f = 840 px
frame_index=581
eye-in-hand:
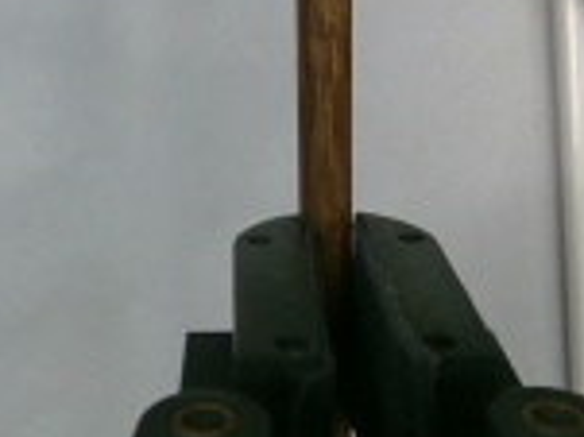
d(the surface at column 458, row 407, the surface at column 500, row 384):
5 millimeters
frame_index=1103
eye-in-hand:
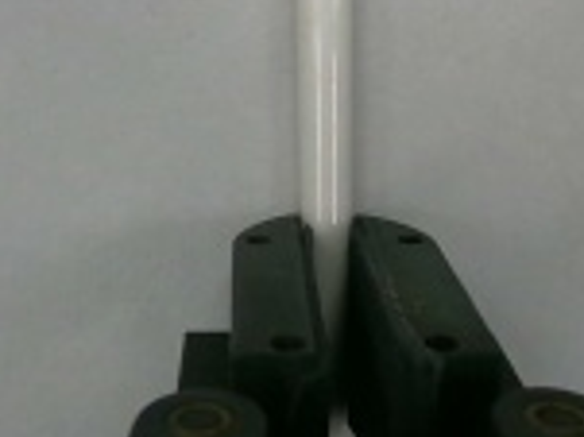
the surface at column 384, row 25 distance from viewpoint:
107 millimeters
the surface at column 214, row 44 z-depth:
106 millimeters
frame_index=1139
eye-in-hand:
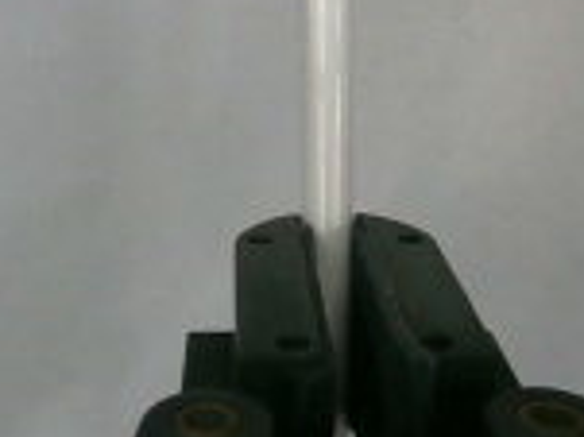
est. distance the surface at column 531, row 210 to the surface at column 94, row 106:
82 millimeters
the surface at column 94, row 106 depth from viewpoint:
151 millimeters
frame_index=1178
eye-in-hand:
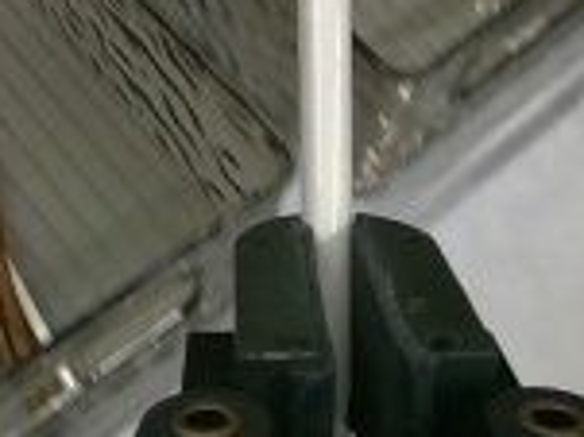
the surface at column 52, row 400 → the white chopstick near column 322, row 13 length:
158 millimeters
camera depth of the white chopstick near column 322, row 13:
94 millimeters
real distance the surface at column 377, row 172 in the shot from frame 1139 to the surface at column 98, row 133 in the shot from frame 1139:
51 millimeters
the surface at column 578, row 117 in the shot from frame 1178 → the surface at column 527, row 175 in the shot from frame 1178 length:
34 millimeters
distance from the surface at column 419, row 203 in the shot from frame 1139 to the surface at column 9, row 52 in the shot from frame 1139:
79 millimeters
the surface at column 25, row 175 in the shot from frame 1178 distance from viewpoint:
288 millimeters
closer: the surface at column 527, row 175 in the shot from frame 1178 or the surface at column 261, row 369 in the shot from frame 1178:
the surface at column 261, row 369 in the shot from frame 1178
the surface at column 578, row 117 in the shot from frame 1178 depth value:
321 millimeters
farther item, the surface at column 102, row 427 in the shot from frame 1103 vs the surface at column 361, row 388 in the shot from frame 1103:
the surface at column 102, row 427 in the shot from frame 1103
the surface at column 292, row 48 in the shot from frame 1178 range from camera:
262 millimeters
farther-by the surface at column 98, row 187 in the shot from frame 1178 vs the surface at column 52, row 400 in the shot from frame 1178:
71 millimeters
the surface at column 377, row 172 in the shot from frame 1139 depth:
155 millimeters
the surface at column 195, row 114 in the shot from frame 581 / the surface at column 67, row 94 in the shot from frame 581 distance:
24 millimeters
